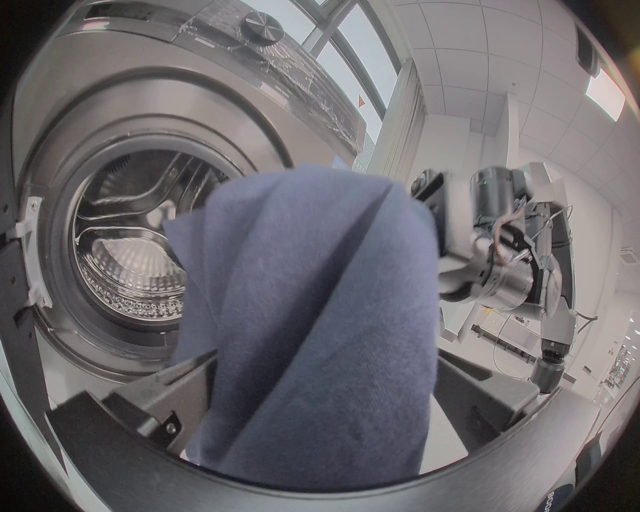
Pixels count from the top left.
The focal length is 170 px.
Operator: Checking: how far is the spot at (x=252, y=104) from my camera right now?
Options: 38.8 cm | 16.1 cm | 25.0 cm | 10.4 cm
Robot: 16.1 cm
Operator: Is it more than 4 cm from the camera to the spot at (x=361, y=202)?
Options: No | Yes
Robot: Yes
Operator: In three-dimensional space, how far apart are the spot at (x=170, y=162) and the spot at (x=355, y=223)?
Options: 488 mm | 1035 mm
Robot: 488 mm
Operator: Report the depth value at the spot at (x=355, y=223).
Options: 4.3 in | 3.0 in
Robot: 3.0 in
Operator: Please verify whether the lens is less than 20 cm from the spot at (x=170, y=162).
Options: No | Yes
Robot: No
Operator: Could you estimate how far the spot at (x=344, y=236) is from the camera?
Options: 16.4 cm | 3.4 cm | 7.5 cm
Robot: 7.5 cm
